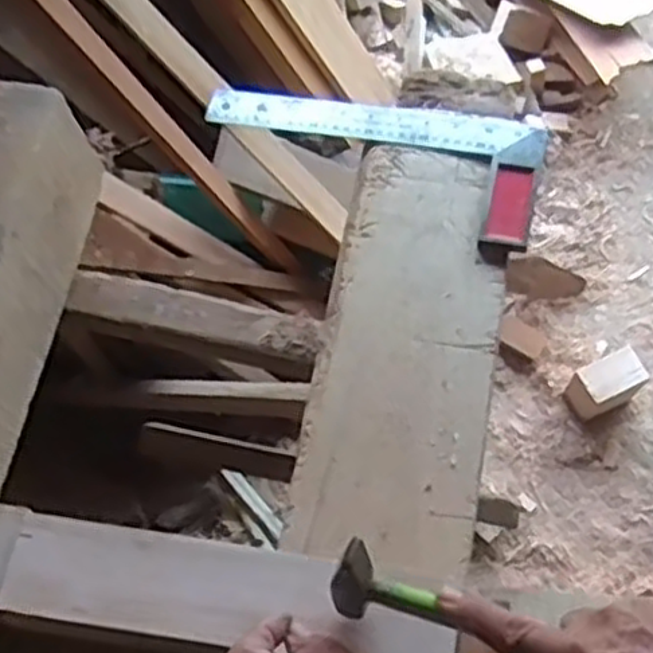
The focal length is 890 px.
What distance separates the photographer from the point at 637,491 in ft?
4.306

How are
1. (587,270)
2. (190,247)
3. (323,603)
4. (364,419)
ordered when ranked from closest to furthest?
(323,603) → (364,419) → (190,247) → (587,270)

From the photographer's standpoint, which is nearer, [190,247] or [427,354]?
[427,354]

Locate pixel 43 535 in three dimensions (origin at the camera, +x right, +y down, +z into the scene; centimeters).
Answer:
(-17.4, 13.0, 56.2)

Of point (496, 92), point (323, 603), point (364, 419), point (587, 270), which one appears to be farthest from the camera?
point (587, 270)

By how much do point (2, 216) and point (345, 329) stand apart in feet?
0.974

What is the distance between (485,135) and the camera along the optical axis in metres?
0.766

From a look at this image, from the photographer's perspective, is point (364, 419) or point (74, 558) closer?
point (74, 558)

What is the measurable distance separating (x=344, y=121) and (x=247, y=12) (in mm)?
491

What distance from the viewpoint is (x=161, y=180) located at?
119.3 centimetres

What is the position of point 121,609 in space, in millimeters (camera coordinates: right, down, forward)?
(-124, 171, 542)

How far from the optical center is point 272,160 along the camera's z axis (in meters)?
1.032

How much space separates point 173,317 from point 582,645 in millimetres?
523

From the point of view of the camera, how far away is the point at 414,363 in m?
0.690

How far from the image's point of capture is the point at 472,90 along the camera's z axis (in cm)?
85.6

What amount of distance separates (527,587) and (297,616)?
82.8 centimetres

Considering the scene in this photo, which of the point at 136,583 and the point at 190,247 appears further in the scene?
the point at 190,247

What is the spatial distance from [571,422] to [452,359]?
0.744 meters

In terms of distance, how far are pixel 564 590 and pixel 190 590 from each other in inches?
33.57

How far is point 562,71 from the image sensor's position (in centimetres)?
159.8

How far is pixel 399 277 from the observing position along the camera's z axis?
0.720 m

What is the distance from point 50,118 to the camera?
2.631 feet

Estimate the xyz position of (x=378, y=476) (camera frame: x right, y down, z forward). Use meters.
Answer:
(0.038, 0.111, 0.653)
